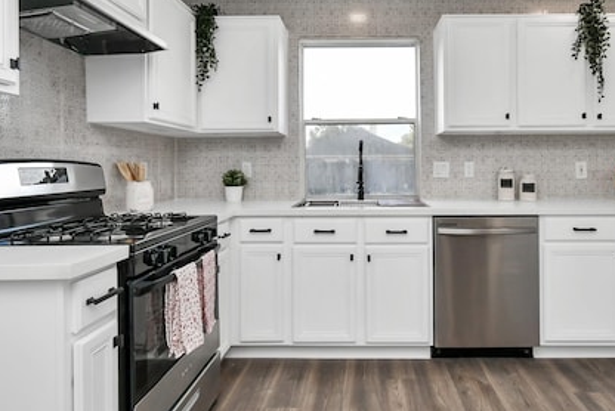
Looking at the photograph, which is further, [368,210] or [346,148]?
[346,148]

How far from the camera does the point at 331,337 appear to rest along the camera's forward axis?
288 centimetres

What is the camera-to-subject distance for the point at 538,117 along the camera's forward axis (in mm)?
2913

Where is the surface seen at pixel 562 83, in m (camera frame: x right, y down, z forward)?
(1.70, -0.81, 2.87)

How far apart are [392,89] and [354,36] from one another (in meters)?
0.49

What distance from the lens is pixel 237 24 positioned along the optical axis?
309 centimetres

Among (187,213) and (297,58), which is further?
(297,58)

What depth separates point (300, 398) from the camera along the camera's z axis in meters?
2.48

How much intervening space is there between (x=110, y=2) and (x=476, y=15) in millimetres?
2189

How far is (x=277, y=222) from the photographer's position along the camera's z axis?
2.88 metres

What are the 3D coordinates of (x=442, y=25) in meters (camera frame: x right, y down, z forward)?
(0.92, -1.22, 2.96)

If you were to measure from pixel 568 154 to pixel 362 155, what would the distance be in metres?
1.53

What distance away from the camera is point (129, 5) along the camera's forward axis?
2.25 m

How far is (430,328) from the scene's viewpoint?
2.79m

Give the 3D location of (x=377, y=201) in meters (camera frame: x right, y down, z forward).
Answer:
(0.52, -0.03, 3.33)

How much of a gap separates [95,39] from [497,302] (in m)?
2.58

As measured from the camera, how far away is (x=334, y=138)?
352 cm

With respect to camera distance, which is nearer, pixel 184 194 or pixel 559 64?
pixel 559 64

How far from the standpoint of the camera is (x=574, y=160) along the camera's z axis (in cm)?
322

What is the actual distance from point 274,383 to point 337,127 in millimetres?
1819

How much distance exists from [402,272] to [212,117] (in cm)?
161
